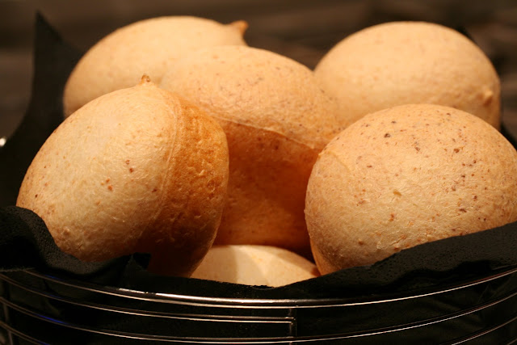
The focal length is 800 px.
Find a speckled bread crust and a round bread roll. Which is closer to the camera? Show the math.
Speckled bread crust: pixel (261, 136), depth: about 24.2 cm
Round bread roll: pixel (132, 179), depth: about 20.4 cm
Depths: 20.4 < 24.2
Closer: round bread roll
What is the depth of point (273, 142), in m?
0.24
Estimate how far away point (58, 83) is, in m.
0.33
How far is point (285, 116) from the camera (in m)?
0.24
